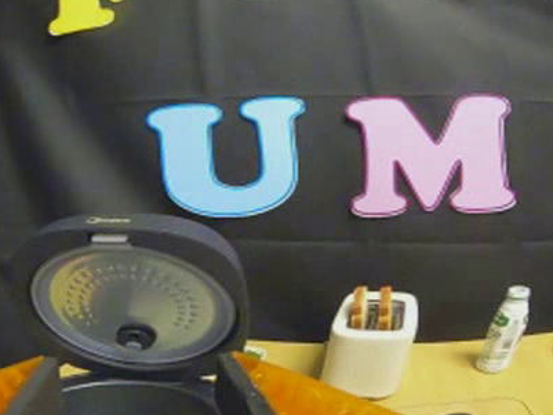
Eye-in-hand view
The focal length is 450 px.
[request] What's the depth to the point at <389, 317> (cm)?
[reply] 66 centimeters
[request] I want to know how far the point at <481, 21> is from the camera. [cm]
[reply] 82 centimeters
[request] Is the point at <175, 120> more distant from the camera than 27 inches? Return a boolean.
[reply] true
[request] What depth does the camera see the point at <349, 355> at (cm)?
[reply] 62 centimeters
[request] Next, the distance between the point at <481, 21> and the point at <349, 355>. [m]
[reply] 0.80 meters
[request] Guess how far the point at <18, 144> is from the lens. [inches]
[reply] 38 inches
